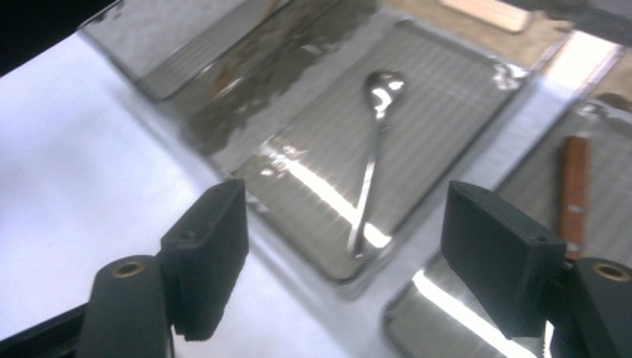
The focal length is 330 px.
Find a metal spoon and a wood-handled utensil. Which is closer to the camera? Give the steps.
Metal spoon: at (370, 169), depth ≈ 26.8 cm
Wood-handled utensil: at (573, 185), depth ≈ 22.8 cm
Depths: 22.8 < 26.8
Answer: wood-handled utensil
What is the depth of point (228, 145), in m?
0.298
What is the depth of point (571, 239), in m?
0.211
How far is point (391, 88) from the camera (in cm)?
30.2
